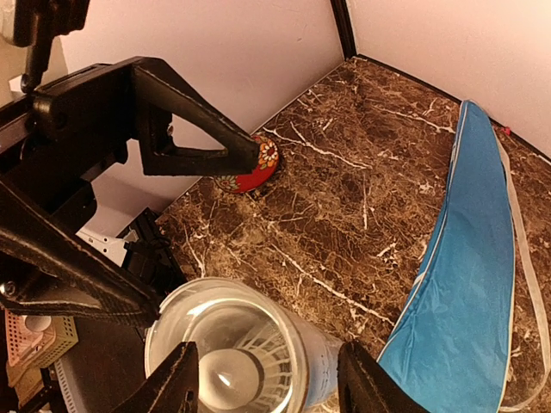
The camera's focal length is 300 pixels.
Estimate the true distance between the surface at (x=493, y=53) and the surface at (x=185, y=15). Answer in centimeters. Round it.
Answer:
61
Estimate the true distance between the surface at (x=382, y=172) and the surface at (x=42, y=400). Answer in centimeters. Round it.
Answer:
103
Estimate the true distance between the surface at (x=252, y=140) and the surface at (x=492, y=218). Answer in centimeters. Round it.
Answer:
47
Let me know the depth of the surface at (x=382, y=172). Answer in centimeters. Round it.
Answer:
54
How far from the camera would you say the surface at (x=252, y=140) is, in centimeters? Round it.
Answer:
13
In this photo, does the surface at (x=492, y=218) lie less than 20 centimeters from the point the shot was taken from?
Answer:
No
